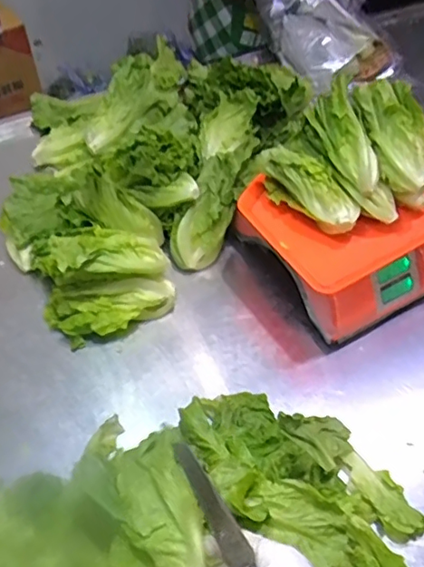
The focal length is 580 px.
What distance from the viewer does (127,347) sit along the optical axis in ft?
2.60

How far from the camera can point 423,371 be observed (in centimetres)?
77.8

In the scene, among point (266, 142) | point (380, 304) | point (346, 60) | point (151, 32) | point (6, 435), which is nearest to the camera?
point (6, 435)

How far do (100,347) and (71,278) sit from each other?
108 millimetres

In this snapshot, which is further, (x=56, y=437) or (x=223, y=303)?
(x=223, y=303)

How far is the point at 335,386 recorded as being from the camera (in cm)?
75.4

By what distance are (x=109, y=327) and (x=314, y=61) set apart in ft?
2.13

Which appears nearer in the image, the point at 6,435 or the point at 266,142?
the point at 6,435

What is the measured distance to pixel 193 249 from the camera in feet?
2.80

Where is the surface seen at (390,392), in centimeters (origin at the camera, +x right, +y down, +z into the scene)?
(23.8, 14.5, 75.4)

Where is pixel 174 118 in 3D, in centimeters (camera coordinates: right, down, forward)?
(-5.8, -25.3, 91.4)

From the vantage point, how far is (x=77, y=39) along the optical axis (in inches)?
76.19

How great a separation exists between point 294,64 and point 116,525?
89.5cm

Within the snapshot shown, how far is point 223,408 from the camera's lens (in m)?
0.71

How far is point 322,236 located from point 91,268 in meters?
0.30

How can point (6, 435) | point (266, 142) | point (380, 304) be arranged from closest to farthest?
point (6, 435)
point (380, 304)
point (266, 142)

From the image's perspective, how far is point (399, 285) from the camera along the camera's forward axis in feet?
2.62

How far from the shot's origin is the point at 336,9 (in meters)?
1.07

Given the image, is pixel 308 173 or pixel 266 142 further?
pixel 266 142

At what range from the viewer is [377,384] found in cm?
76.1

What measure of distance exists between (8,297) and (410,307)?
586 millimetres

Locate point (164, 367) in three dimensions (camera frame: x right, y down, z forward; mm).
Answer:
(-64, 114, 771)

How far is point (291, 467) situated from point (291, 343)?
237 mm
